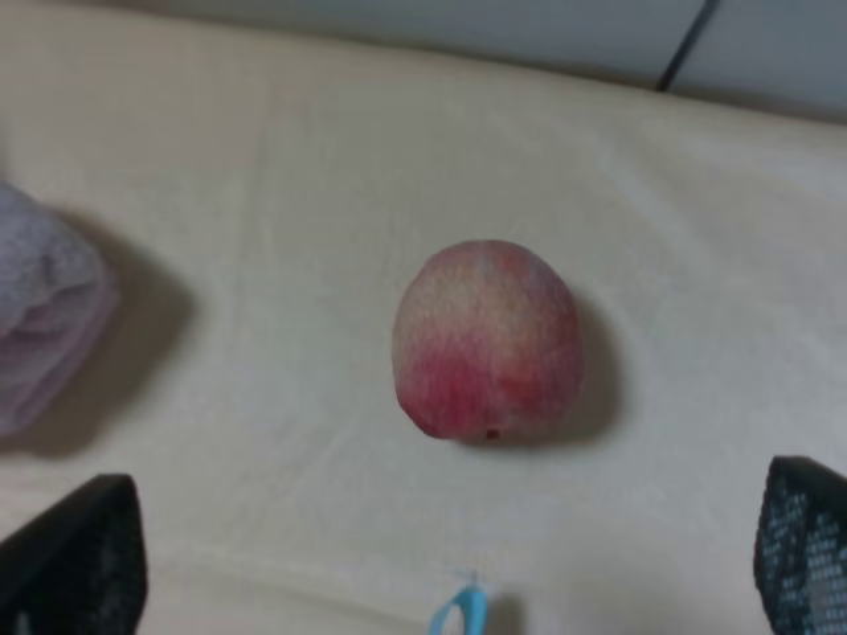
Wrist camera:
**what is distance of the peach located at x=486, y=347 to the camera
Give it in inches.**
Depth: 9.8 in.

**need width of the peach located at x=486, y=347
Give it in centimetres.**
Around 6.2 cm across.

